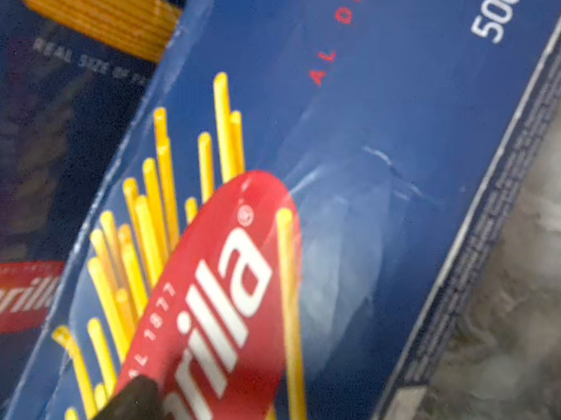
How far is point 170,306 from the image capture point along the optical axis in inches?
3.86

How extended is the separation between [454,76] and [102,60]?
0.234ft

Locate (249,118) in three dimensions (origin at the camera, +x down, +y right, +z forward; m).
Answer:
(-0.016, -0.005, 0.089)

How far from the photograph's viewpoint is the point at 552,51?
0.070 meters

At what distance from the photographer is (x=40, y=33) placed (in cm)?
9.4

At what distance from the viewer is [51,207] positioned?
0.114 m

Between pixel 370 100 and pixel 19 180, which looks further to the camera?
pixel 19 180

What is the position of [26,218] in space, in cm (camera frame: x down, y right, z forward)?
(0.0, -5.0, 11.1)

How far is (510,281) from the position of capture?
0.337 ft

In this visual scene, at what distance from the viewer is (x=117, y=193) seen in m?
0.105

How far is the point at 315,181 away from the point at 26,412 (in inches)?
2.98

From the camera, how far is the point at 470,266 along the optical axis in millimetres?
82

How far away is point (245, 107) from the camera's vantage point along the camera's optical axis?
0.294 feet

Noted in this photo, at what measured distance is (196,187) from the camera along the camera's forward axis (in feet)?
0.312

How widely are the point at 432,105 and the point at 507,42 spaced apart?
0.049ft

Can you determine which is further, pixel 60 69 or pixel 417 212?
pixel 60 69

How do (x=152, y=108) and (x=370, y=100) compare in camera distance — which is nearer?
(x=370, y=100)

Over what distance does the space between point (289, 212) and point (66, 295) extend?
5.3cm

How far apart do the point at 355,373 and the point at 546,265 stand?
0.154 ft

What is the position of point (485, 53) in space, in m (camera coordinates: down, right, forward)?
(-0.023, 0.032, 0.071)
